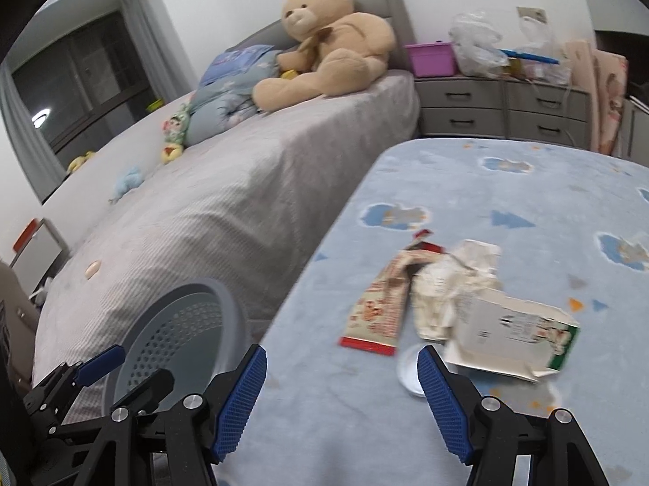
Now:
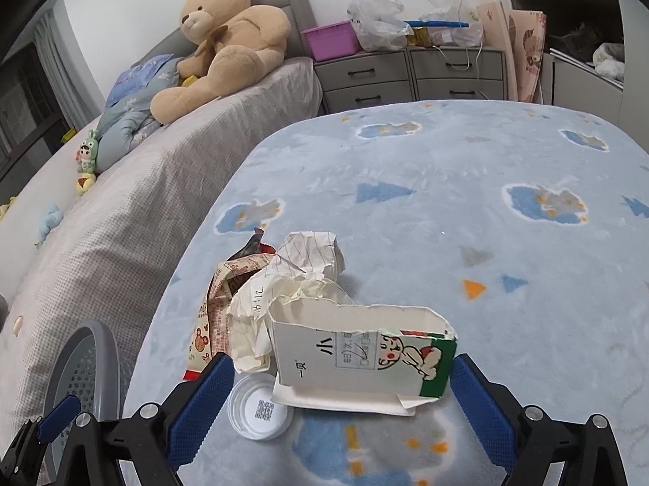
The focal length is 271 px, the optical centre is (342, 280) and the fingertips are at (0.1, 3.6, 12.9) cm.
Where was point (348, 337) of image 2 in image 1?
[523, 316]
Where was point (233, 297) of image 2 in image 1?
[411, 280]
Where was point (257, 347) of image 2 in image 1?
[443, 320]
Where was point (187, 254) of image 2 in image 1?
[332, 238]
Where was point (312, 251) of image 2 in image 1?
[481, 257]
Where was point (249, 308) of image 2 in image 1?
[431, 290]
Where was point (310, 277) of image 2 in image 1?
[481, 274]
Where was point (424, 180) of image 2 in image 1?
[541, 217]
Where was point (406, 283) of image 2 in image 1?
[534, 293]
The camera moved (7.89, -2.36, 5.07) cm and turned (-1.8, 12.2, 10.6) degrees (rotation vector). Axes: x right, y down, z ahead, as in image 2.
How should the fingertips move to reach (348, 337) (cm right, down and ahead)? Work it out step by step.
Same point in image 1: (523, 316)
Lens distortion: too large to triangulate
Depth by eye ≈ 11.0 cm
Right of the camera = (x − centre x) × depth / focal length = (348 − 342) × 11.0 / 271 = 0.2 cm
Down from the camera = (y − centre y) × depth / focal length = (337 − 280) × 11.0 / 271 = 2.3 cm
Offset = (right, down, depth) − fingertips = (0.2, 2.3, 11.0) − (0.1, 3.6, 12.9) = (0.1, -1.3, -1.9) cm
Between the fingers? maybe
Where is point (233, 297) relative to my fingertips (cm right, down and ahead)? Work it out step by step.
Same point in image 1: (411, 280)
Lens distortion: too large to triangulate
Depth by eye ≈ 17.4 cm
Right of the camera ≈ -7.5 cm
Down from the camera ≈ 1.2 cm
Offset = (right, down, depth) − fingertips = (-7.5, 1.2, 17.4) − (0.1, 3.6, 12.9) = (-7.6, -2.4, 4.5) cm
Between the fingers? no
